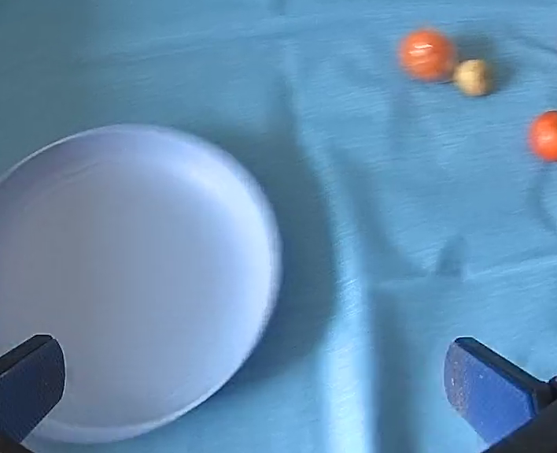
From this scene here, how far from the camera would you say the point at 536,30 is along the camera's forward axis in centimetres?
44.5

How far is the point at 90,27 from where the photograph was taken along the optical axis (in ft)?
1.49

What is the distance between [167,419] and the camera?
0.28 m

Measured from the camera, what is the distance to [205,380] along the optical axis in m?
0.30

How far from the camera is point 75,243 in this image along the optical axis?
347 millimetres

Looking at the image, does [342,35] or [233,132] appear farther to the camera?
[342,35]

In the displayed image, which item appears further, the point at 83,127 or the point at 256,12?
the point at 256,12

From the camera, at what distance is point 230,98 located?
1.361 feet

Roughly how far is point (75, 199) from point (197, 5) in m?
0.21

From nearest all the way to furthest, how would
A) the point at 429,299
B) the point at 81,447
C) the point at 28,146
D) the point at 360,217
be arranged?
the point at 81,447 < the point at 429,299 < the point at 360,217 < the point at 28,146

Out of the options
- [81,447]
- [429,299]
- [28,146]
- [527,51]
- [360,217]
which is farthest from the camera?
[527,51]

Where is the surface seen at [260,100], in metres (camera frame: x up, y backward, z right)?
(0.090, -0.413, -0.013)

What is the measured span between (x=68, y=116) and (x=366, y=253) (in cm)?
23.5

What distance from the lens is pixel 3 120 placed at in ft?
1.32

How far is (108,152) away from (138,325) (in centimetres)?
11.9

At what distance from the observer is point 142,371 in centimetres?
30.9

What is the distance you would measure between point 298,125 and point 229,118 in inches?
1.92

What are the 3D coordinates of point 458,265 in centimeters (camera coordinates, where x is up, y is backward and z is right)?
(-2.4, -34.2, 10.8)

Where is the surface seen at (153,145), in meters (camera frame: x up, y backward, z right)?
(0.052, -0.367, -0.080)

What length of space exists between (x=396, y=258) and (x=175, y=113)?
186 millimetres

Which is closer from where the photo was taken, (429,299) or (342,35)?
(429,299)

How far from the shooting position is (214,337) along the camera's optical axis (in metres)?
0.32

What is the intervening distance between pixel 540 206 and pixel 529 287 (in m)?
0.06
